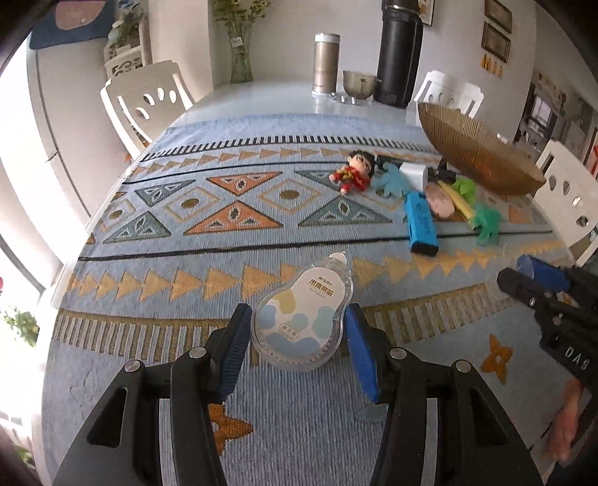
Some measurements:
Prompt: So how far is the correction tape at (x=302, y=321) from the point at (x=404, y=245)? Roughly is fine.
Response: They're about 12 centimeters apart.

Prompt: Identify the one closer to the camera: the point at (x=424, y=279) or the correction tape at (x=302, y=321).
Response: The correction tape at (x=302, y=321).

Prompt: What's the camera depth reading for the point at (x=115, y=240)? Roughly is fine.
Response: Maybe 17 centimeters.

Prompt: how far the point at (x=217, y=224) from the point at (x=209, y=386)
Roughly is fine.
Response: roughly 15 centimeters

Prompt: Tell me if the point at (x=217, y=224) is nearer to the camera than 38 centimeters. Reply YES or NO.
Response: YES

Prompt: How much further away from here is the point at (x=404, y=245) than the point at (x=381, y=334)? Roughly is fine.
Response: 9 centimeters more distance.

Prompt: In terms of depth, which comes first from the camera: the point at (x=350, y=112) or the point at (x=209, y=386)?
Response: the point at (x=209, y=386)

